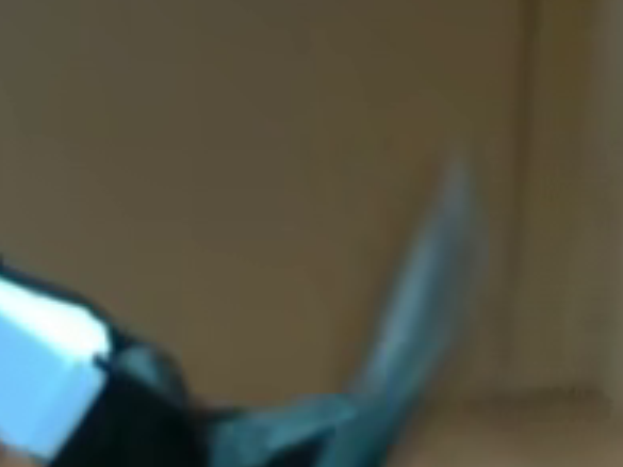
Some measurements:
I want the one farther from the camera, the point at (x=71, y=334) or the point at (x=384, y=260).
point at (x=384, y=260)

depth from camera for the point at (x=589, y=174)
(in centimetres) Digits only.
106.5

Could you estimate how far the point at (x=509, y=193) is from the camera in centimetres? Digits only.
105.8

So how far away from us is the point at (x=484, y=142) in this picture in centimetres? Digits only.
103.9

